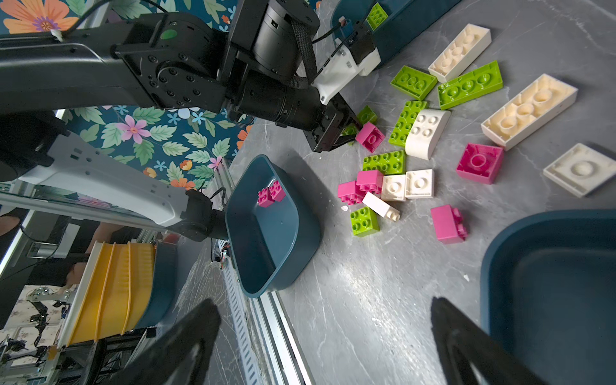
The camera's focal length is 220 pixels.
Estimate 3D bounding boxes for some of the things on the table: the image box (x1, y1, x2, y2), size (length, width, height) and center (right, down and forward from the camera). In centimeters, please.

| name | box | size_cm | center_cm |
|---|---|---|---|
| white toy brick | [481, 74, 578, 150] | [7.0, 3.6, 2.4] | [21.6, -7.0, 20.0] |
| white toy brick | [363, 192, 400, 222] | [4.2, 1.6, 3.1] | [9.9, 2.0, 27.9] |
| white toy brick | [428, 24, 492, 83] | [7.0, 3.8, 2.4] | [19.5, -16.2, 26.2] |
| white toy brick | [405, 109, 451, 160] | [6.0, 3.2, 2.2] | [15.2, -7.1, 26.8] |

